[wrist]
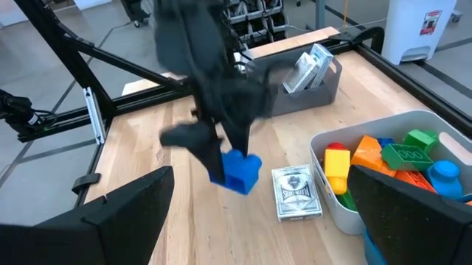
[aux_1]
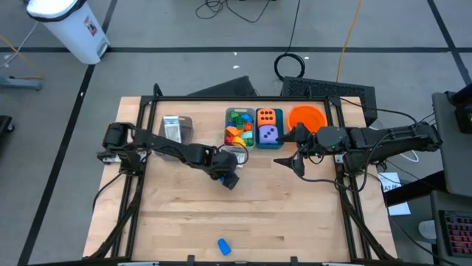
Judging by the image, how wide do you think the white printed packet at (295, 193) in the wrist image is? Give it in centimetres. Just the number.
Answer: 6.6
